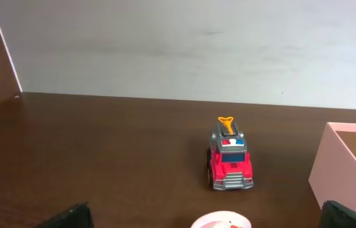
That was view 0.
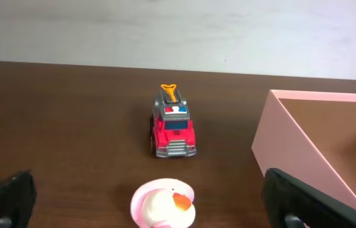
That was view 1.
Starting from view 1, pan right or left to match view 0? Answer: left
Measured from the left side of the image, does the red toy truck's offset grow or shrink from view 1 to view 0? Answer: grow
